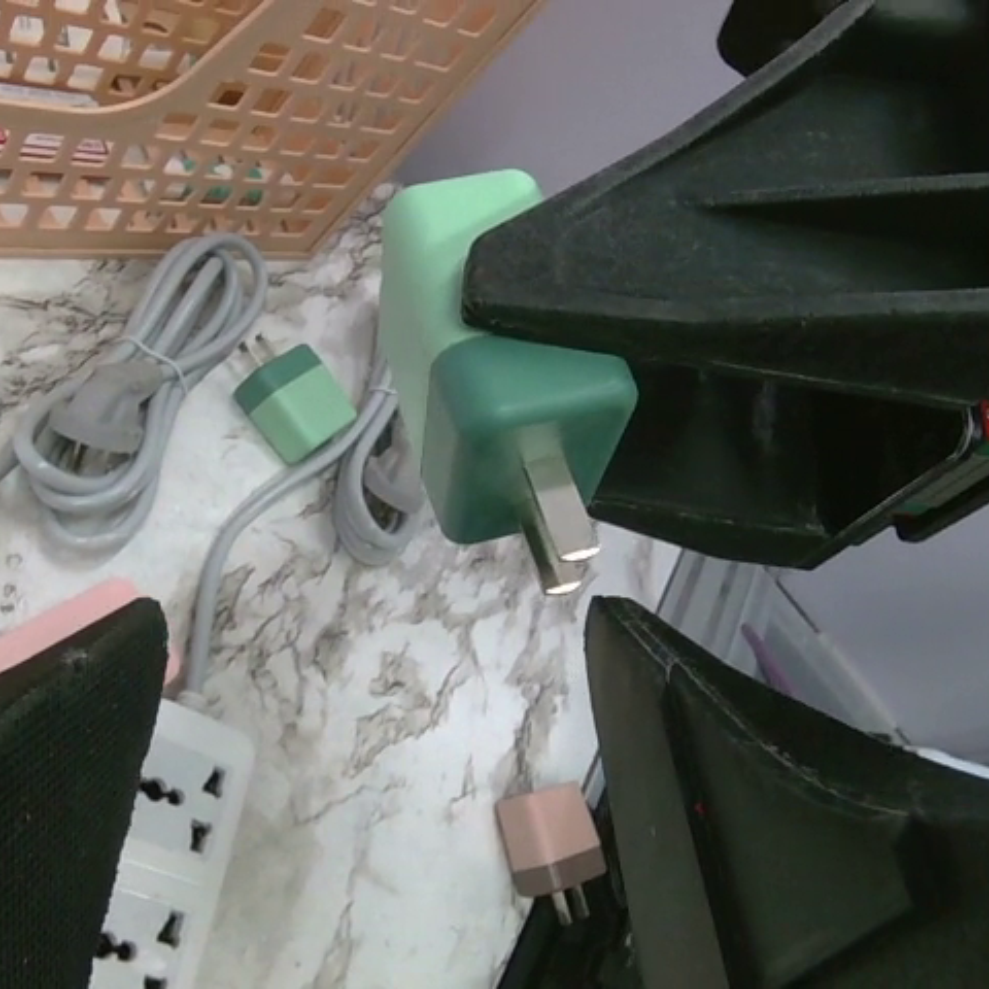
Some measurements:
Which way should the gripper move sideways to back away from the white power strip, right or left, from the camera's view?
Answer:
right
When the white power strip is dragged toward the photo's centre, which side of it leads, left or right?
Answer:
right
